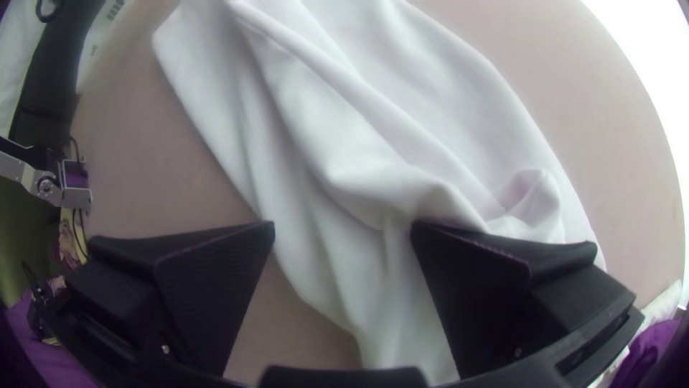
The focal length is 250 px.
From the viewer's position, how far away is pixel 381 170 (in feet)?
0.37

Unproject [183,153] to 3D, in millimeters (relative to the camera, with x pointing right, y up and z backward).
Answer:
(-145, 10, -186)

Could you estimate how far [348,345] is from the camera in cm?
14.3

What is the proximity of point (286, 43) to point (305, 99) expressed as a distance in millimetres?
43

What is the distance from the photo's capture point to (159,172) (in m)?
0.19

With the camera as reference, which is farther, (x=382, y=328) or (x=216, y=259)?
(x=382, y=328)

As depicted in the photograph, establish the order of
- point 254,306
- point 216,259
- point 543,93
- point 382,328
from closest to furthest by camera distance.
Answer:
point 216,259 → point 382,328 → point 543,93 → point 254,306

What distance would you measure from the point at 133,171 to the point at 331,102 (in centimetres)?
25.2

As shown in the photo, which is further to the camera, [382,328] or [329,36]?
[329,36]

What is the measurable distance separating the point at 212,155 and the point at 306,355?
17.7cm

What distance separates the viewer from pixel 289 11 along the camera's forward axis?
15.2 cm

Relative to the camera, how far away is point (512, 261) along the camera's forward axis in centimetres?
4.6

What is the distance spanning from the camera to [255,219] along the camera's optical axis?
0.17m

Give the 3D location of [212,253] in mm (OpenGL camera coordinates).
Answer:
(-39, -26, -62)

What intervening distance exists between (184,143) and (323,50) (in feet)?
0.49

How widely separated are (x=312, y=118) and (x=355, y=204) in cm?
4.8

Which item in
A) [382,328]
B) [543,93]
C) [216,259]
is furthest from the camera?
[543,93]

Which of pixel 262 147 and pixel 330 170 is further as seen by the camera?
pixel 262 147

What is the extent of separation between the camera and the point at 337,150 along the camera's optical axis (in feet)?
0.39

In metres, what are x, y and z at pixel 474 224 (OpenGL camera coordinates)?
(0.052, -0.024, -0.088)

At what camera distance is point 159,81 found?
0.21m

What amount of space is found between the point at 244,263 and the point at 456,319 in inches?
3.19

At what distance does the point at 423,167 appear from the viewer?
118 mm
